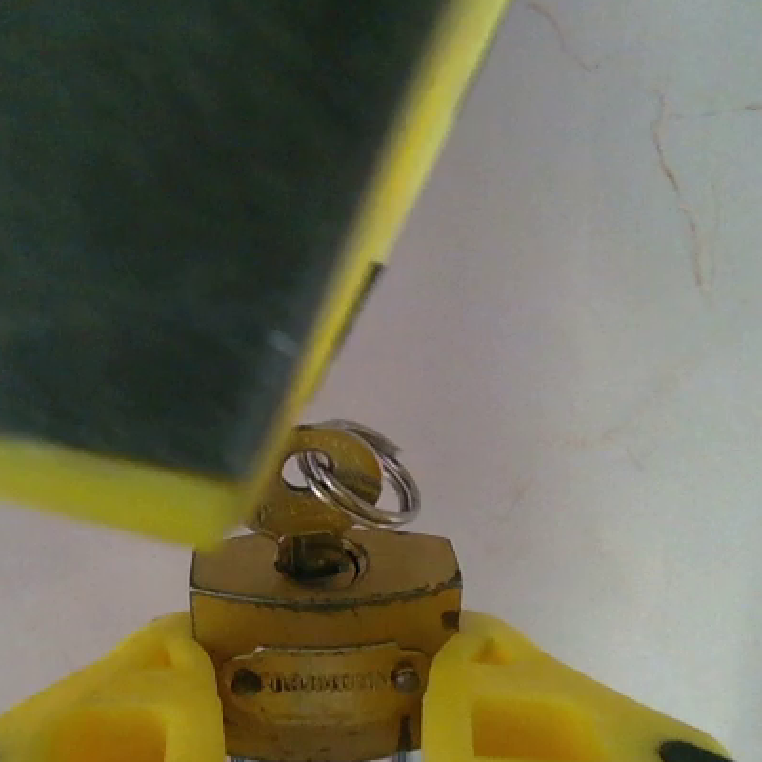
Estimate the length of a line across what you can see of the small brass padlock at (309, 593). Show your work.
Real size ≈ 3.0 cm
Endpoints: (191, 593), (460, 593)
Size in pixels = 460 - 191 = 269 px
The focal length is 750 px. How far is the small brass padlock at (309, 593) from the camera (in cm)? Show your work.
Distance from the camera = focal length * real size / size in pixels = 750 * 3.0 / 269 = 8.4 cm
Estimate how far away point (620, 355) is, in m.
0.17
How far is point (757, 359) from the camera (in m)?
0.15
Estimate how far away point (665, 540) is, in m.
0.17
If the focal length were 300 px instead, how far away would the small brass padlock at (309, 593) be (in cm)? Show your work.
Distance from the camera = focal length * real size / size in pixels = 300 * 3.0 / 269 = 3.3 cm
